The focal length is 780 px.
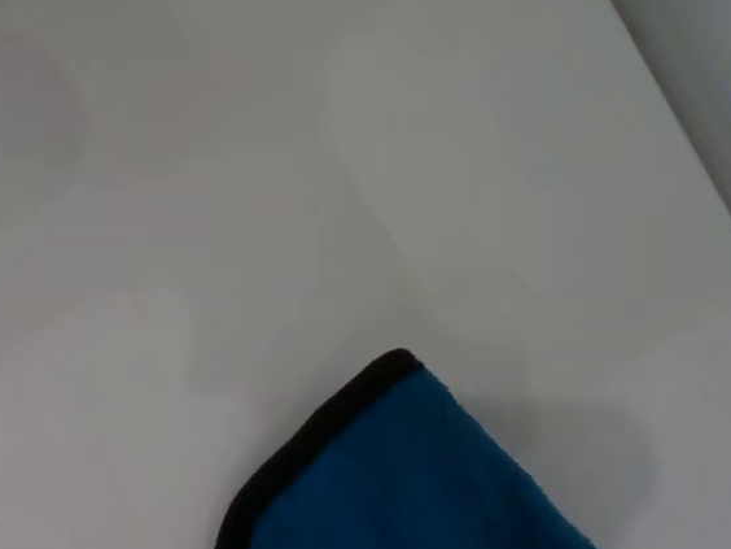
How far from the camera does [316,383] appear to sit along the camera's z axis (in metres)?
0.24

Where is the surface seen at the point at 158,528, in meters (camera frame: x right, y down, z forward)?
(-0.057, 0.070, 0.219)

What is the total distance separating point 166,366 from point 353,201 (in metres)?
0.08

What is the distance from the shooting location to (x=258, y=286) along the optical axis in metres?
0.24

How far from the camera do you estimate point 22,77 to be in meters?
0.24

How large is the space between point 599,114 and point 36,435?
209 mm

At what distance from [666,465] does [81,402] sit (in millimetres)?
184

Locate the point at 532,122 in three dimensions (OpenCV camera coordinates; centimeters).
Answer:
(5.8, -5.3, 27.3)

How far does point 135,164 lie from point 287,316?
6.5 cm

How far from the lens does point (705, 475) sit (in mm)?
258

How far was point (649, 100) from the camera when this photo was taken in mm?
285

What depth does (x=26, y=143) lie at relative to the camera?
236 mm

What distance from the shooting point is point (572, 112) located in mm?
279

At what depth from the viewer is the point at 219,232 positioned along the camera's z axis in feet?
0.80

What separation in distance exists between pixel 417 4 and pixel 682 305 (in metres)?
0.14

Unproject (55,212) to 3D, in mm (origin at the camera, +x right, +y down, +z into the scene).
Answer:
(-91, -18, 233)

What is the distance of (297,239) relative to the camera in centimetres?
24.7

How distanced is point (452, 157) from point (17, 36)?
0.14 meters
